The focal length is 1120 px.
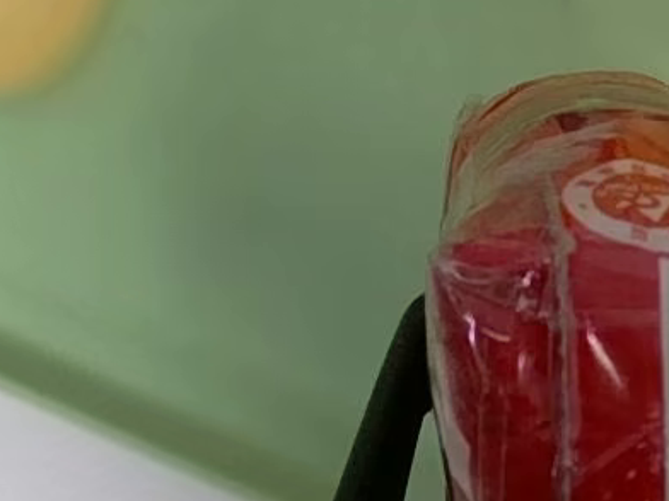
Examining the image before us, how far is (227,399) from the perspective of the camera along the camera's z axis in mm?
219

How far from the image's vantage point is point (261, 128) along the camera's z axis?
0.719ft

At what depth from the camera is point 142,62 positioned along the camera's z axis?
22.3 cm

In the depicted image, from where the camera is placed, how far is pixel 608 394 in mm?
73

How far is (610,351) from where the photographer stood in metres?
0.072

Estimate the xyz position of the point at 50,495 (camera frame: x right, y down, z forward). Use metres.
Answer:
(-0.056, 0.049, 0.226)

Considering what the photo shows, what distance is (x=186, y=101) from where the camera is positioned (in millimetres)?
221

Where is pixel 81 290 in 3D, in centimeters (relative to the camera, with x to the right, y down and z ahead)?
(-4.8, 0.8, 22.4)

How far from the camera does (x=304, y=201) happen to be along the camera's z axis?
218mm

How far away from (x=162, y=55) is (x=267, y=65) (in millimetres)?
20

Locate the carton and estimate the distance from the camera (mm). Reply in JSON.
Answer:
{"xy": [642, 421], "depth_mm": 73}

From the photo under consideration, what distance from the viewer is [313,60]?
21.8 cm
